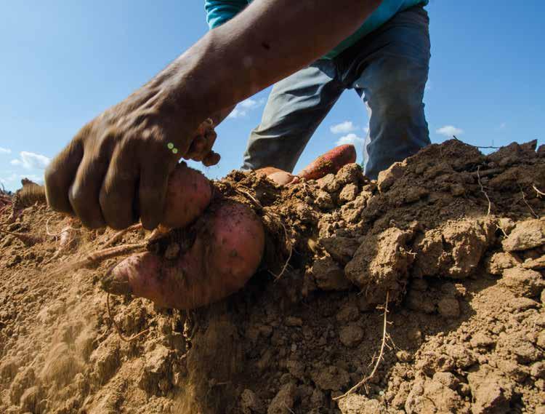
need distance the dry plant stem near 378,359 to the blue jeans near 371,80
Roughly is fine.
27 in

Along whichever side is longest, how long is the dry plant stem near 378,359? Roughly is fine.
5 in

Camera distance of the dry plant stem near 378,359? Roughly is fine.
21 in

